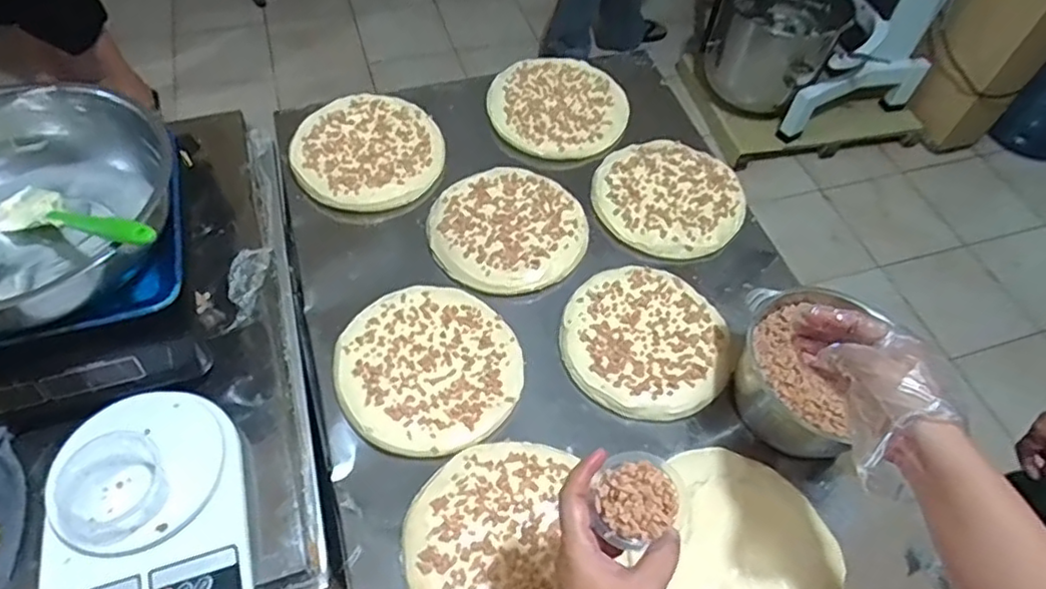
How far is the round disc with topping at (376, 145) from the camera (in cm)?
89.4
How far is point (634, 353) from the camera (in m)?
0.73
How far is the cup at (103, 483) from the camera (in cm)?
51.2
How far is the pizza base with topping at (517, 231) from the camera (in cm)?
82.7
